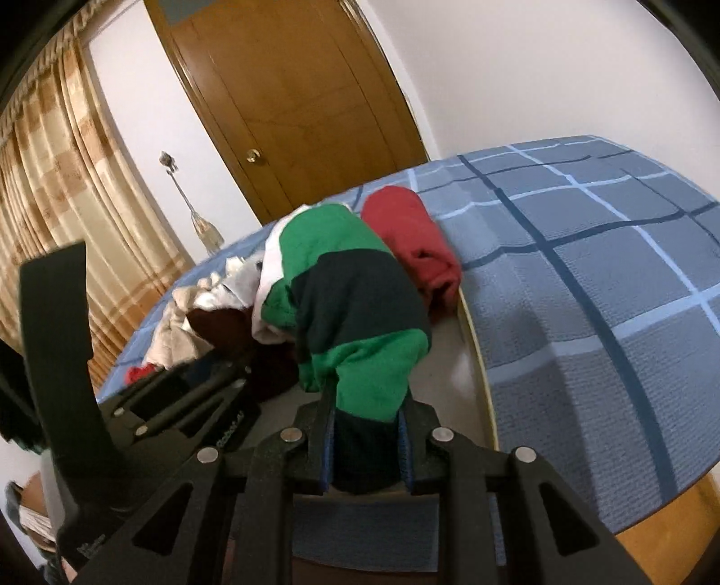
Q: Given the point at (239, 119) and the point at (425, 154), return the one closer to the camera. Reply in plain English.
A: That would be the point at (239, 119).
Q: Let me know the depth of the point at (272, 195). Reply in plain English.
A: Roughly 1.20 meters.
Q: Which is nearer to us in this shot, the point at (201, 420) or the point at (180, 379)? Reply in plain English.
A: the point at (201, 420)
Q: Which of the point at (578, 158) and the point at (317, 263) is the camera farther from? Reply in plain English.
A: I'd go with the point at (578, 158).
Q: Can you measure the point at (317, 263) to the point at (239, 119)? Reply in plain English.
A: Roughly 1.31 meters.
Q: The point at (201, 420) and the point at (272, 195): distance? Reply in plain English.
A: 1.31 meters or so.
